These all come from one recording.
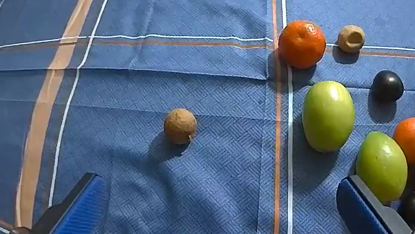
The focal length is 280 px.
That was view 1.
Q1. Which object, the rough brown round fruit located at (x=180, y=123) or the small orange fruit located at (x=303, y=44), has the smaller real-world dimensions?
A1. rough brown round fruit

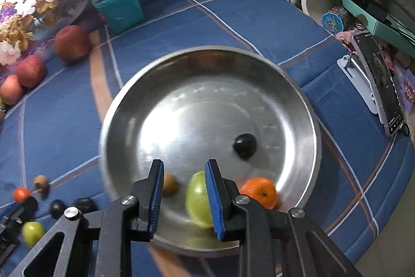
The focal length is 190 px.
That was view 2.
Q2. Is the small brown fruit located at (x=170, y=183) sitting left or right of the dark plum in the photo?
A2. left

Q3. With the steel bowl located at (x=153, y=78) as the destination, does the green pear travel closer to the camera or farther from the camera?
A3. farther

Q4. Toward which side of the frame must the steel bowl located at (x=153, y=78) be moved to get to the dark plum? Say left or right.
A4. right

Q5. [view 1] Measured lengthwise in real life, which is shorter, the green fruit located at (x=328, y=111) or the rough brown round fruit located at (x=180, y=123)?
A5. rough brown round fruit

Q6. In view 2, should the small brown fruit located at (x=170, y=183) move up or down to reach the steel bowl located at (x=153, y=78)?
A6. up

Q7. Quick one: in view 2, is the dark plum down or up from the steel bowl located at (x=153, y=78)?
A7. down

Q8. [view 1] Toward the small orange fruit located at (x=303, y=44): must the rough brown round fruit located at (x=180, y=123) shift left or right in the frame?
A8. right

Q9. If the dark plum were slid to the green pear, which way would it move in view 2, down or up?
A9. down

